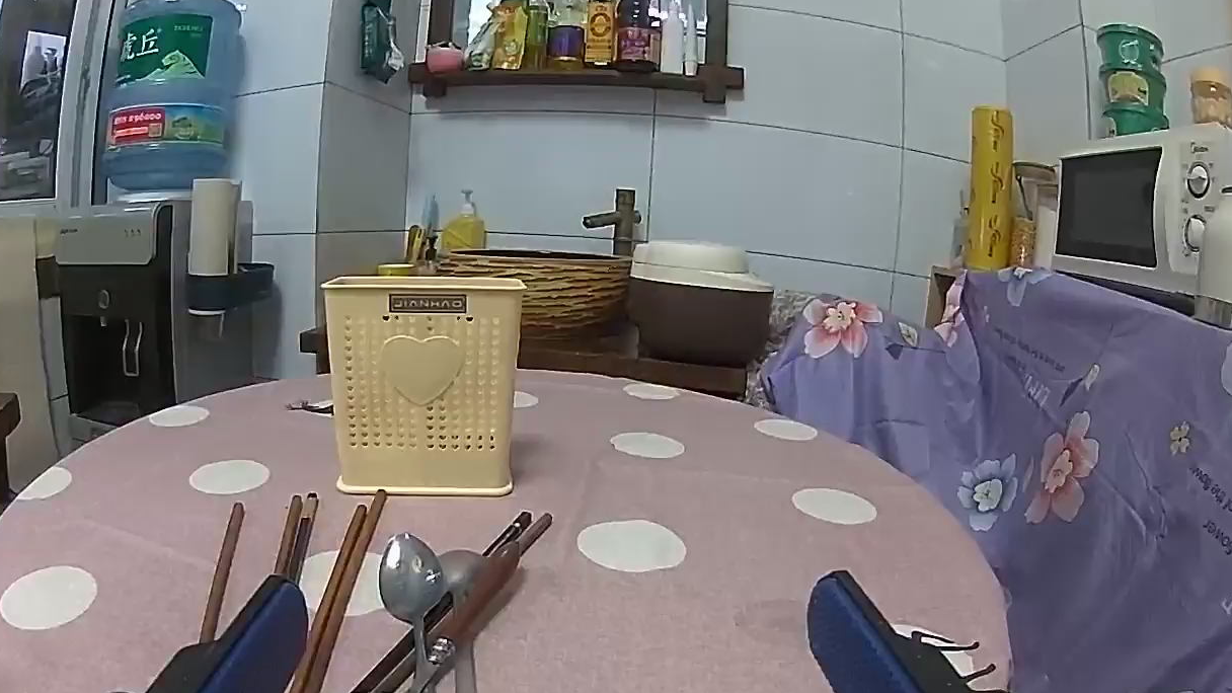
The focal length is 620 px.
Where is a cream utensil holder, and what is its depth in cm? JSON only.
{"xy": [421, 353], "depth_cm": 41.9}
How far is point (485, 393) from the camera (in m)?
0.436
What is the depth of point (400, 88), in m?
1.311
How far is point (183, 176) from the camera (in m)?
0.947
